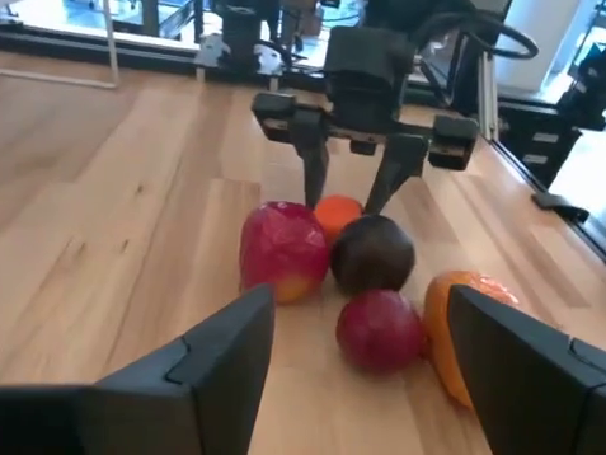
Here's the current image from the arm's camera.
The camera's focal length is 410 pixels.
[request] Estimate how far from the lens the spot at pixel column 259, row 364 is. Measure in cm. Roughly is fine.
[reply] 9 cm
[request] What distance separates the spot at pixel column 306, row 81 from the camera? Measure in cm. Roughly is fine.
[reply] 64 cm
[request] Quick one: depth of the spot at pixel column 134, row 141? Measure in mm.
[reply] 430 mm
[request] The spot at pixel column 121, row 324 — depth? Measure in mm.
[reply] 244 mm
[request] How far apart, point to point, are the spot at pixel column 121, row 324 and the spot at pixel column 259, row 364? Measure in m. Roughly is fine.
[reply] 0.18 m
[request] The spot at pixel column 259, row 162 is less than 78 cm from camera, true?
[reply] yes
